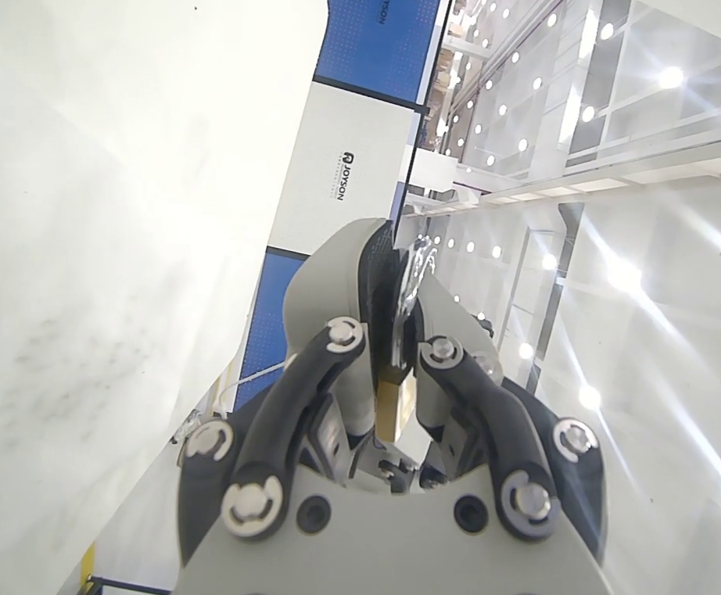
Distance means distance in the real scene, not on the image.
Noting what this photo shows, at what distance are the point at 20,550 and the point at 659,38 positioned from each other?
26.359 ft

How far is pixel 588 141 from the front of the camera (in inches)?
252.76

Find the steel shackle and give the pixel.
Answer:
(417, 278)

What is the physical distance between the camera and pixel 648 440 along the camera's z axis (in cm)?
544.9

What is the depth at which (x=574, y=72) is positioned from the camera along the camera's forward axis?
21.460ft

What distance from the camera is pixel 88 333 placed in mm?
215

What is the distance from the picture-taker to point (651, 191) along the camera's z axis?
5571 mm

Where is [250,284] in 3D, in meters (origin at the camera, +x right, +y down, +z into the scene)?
(-0.176, -0.021, 0.623)

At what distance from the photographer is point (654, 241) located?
5.529 meters

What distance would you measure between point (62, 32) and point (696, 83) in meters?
7.082

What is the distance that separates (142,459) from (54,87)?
328 mm

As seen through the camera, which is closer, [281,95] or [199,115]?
[199,115]

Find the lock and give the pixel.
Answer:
(392, 406)

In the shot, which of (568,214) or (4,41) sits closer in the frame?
(4,41)

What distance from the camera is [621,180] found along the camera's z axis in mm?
5816

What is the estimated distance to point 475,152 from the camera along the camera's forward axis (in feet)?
30.414

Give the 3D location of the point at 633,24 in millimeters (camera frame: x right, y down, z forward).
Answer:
(4728, -4735, 5378)

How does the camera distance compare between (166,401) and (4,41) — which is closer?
(4,41)

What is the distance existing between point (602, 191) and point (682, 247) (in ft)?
6.615
